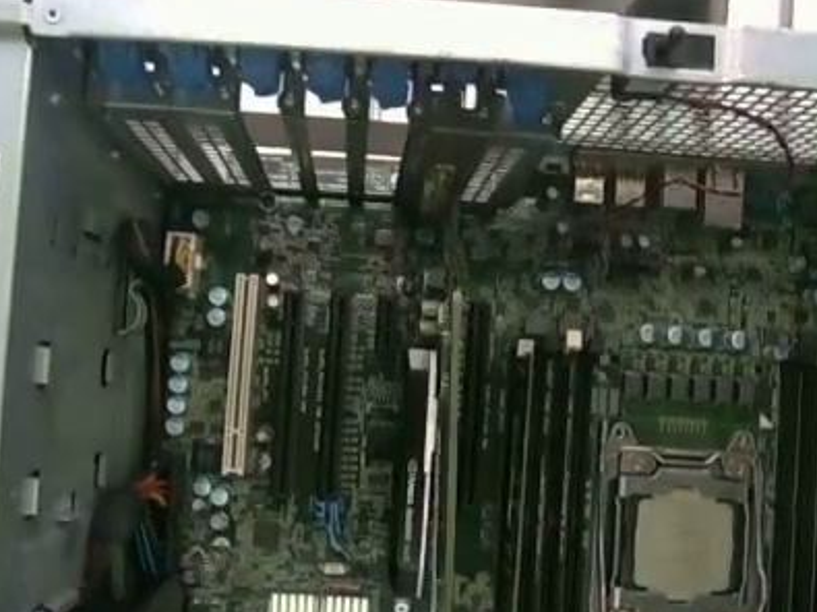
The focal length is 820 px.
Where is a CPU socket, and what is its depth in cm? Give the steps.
Pixel: (677, 515)
Opposite edges: (593, 537), (759, 545)
Size in pixels = sqrt((759 - 593)^2 + (545 - 537)^2) = 166 px
Physical size ≈ 7.4 cm
Depth = focal length * physical size / size in pixels = 820 * 7.4 / 166 = 36.6 cm
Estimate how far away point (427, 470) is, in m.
0.29
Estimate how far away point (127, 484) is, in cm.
31.3
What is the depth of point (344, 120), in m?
0.27
